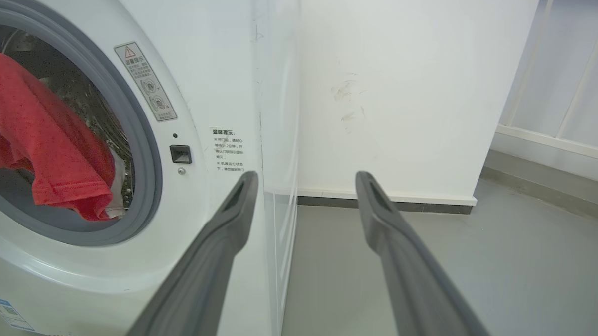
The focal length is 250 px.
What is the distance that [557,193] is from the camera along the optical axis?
100.7 cm

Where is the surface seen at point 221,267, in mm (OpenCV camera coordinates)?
(-23, 29, 73)

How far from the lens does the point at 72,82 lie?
317 mm

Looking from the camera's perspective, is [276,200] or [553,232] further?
[553,232]

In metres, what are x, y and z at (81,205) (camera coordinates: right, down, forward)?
(-0.329, 0.057, 0.366)

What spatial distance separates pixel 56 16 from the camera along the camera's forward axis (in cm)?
23.3

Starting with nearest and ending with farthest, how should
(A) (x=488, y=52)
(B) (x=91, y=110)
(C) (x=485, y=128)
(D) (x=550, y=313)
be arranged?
1. (B) (x=91, y=110)
2. (D) (x=550, y=313)
3. (A) (x=488, y=52)
4. (C) (x=485, y=128)

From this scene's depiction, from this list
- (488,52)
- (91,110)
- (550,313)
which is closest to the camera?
(91,110)

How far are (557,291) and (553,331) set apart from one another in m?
0.155

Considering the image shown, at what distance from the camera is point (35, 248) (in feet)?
1.322

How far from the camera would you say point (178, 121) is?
274mm

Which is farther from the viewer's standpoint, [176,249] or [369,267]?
[369,267]

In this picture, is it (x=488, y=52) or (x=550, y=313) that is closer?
(x=550, y=313)

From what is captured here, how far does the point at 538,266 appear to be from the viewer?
2.380 feet

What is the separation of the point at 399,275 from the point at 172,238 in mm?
368

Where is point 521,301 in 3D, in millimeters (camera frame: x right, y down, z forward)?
(597, 361, 624)

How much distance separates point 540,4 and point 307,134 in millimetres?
1238

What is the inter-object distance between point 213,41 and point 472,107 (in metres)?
0.884

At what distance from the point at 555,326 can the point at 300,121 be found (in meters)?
0.903

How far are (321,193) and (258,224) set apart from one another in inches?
27.95

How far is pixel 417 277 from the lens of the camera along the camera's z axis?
66 millimetres

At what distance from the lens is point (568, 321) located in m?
0.566

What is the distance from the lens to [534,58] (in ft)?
3.662
